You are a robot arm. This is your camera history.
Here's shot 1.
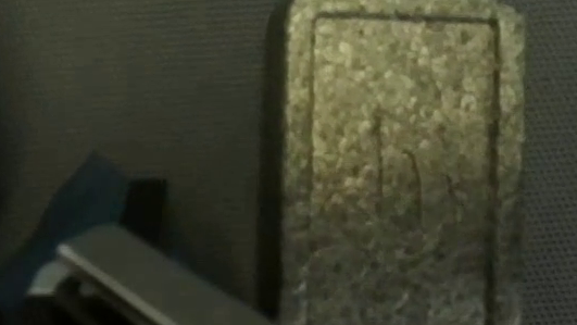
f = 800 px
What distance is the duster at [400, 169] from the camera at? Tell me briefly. Roughly 0.166 metres.
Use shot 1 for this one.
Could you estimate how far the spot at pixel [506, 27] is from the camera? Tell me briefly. Looks like 0.165 metres.
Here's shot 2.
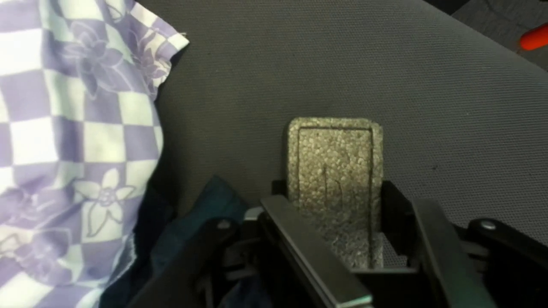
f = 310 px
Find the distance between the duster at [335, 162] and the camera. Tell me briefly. Somewhere near 0.162 metres.
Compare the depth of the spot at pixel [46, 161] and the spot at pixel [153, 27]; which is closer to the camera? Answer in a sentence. The spot at pixel [46, 161] is closer to the camera.
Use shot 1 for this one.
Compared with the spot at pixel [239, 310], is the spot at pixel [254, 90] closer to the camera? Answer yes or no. no
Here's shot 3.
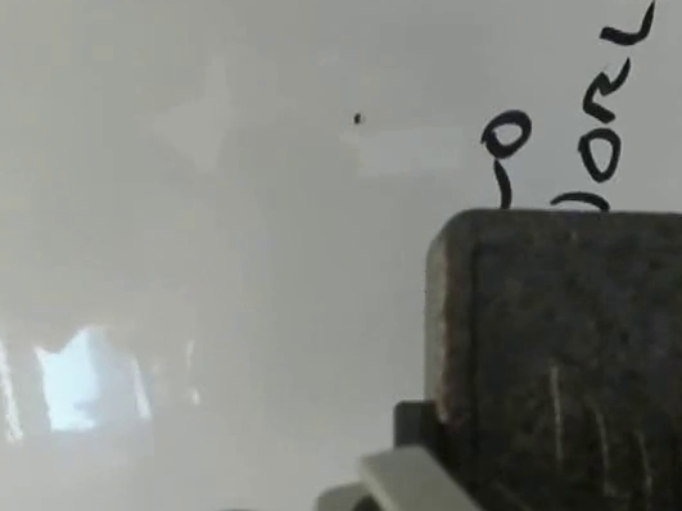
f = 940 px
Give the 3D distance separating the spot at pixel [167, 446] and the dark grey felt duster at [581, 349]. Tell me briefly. Approximately 0.158 metres.
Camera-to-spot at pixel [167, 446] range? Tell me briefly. Looks like 0.278 metres.
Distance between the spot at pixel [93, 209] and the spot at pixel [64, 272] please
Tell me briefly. About 0.019 metres apart.
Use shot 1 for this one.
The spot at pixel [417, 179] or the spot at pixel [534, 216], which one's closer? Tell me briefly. Going with the spot at pixel [417, 179].
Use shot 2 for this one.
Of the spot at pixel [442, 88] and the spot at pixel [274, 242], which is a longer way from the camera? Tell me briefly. Looks like the spot at pixel [442, 88].
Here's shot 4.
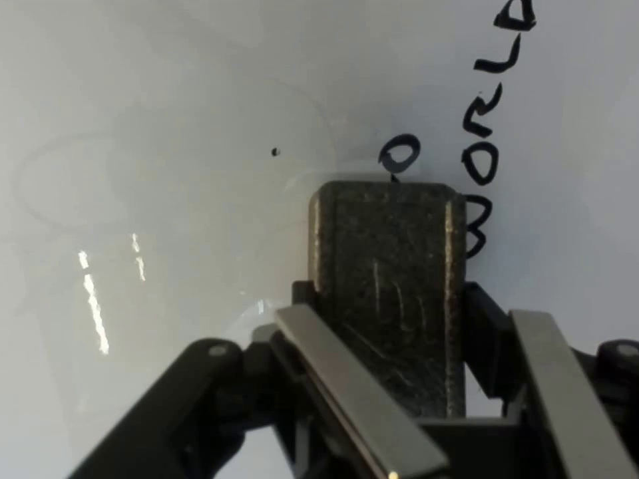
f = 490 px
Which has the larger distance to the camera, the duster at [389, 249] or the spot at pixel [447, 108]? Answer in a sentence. I think the spot at pixel [447, 108].
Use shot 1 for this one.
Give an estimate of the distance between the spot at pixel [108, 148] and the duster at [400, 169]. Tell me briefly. Estimated: 0.069 metres.
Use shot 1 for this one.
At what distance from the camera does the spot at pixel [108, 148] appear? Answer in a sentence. The spot at pixel [108, 148] sits about 0.188 metres away.
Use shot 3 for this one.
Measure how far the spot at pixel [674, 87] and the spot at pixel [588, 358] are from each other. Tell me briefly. About 0.178 metres, straight-line.
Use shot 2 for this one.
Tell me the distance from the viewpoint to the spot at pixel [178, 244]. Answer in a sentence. The depth is 0.177 metres.
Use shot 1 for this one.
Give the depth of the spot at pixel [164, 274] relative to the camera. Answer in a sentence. It's about 0.107 metres away.
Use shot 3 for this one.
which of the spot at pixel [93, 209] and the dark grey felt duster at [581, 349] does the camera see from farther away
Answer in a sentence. It would be the spot at pixel [93, 209].
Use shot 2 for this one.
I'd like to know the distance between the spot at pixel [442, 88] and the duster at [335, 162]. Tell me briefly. 0.095 metres
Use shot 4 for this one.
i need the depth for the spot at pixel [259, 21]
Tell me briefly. 0.168 metres.
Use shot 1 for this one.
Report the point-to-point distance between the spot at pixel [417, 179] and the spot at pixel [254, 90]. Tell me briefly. Around 0.046 metres.
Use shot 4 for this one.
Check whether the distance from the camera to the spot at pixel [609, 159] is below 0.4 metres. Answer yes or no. yes
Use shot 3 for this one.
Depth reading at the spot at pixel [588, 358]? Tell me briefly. Somewhere near 0.155 metres.
